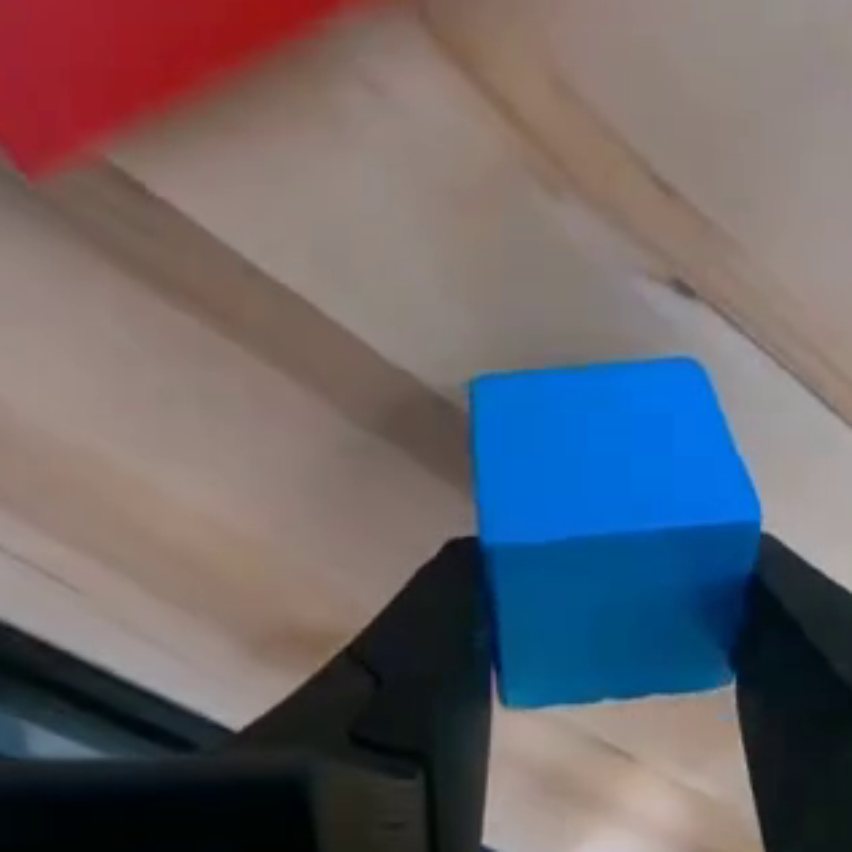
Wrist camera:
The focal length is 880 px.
Is it wrong to say that the red block at (152, 17) sits right of the smooth blue cube at (610, 524) from the camera's point of view?
=> Yes
If the smooth blue cube at (610, 524) and the red block at (152, 17) traded places, would the red block at (152, 17) end up to the right or left of the smooth blue cube at (610, 524)?
=> Right
